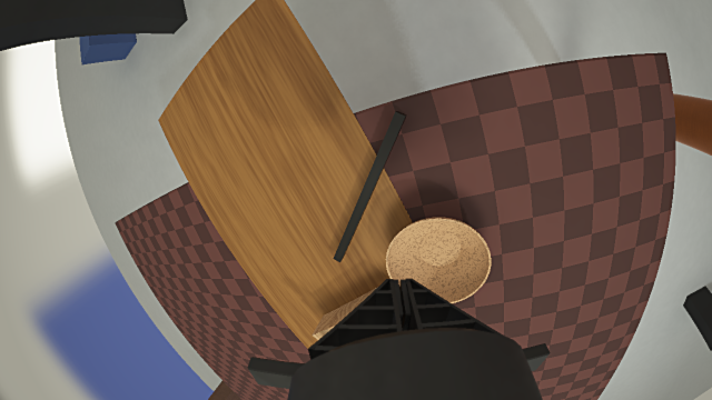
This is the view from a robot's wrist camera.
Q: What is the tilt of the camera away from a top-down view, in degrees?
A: 29°
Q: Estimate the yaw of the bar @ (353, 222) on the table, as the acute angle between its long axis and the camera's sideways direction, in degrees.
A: 69°
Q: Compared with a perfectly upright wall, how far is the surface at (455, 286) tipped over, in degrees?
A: 40°
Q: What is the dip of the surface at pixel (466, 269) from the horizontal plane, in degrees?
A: 43°
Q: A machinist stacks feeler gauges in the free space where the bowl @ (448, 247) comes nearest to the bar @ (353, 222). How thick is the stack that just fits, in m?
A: 0.04m
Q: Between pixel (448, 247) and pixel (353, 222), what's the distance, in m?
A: 0.09m
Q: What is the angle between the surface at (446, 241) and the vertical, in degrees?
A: 90°
